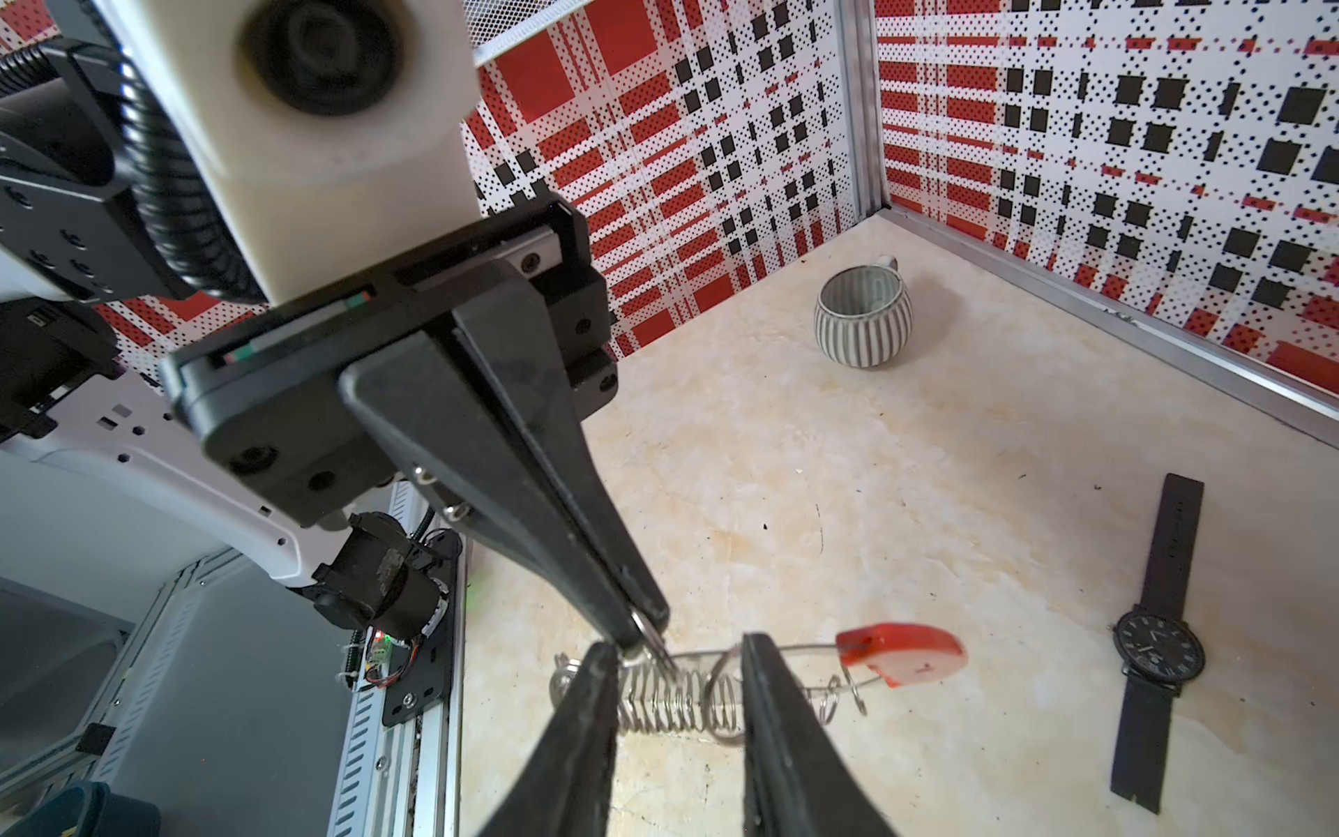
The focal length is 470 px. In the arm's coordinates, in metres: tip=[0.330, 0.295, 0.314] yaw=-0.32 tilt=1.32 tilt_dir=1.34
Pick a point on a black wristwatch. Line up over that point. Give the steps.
Black wristwatch: at (1160, 653)
Going straight down, the gripper lands at: (707, 718)
Error right in the picture ≈ 0.224 m
Error up in the picture ≈ 0.089 m
Picture right, in the arm's axes = (cos(yaw), sin(yaw)) = (cos(-0.32), sin(-0.32)) = (0.949, -0.315)
Picture up, in the arm's axes = (-sin(yaw), cos(yaw)) = (0.315, 0.949)
Move = error right × picture right + error up × picture up = 0.224 × (0.949, -0.315) + 0.089 × (0.315, 0.949) = (0.241, 0.014) m
Goal = tip + move = (0.330, 0.295) + (0.241, 0.014) = (0.571, 0.309) m
Length of the move = √(0.241² + 0.014²) = 0.241 m
Already lined up (within 0.02 m)? 0.241 ≥ 0.02, so no
